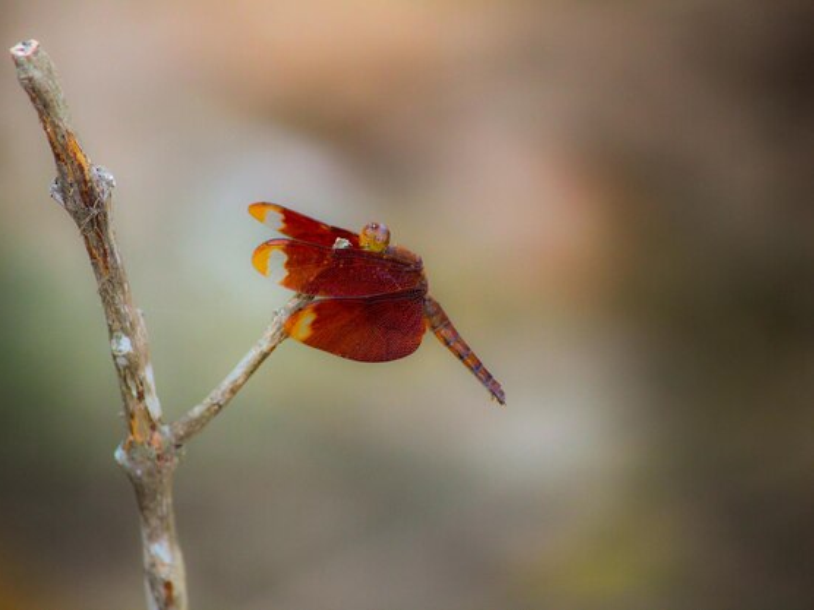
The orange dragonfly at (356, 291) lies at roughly 23.6 centimetres from the camera.
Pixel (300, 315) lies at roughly 23.1 centimetres from the camera.
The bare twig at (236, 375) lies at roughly 23.4 centimetres from the camera.
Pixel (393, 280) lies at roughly 24.0 centimetres from the camera.
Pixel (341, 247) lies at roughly 23.7 centimetres from the camera.
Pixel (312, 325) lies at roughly 23.2 centimetres from the camera.
